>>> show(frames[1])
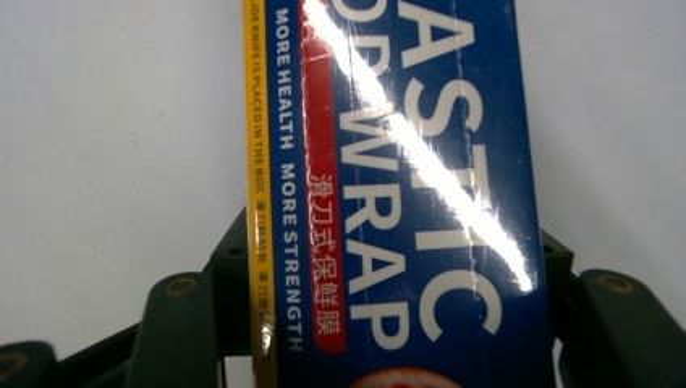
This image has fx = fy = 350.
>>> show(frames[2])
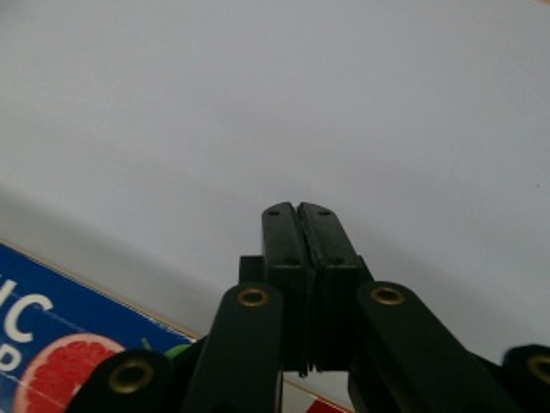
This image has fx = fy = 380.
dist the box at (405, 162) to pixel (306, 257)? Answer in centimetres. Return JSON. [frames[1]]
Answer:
{"value_cm": 2.6}
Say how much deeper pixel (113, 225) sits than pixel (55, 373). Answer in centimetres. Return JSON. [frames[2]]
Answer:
{"value_cm": 7.5}
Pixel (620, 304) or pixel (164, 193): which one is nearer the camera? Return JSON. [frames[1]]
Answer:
{"value": "pixel (620, 304)"}
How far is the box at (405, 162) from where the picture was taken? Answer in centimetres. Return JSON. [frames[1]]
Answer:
{"value_cm": 6.8}
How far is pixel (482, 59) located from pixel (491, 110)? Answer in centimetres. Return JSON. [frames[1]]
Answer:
{"value_cm": 1.1}
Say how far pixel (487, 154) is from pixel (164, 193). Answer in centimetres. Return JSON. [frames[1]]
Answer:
{"value_cm": 10.5}
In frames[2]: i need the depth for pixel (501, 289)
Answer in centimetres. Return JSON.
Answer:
{"value_cm": 17.3}
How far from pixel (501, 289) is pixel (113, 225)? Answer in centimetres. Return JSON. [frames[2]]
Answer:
{"value_cm": 18.2}
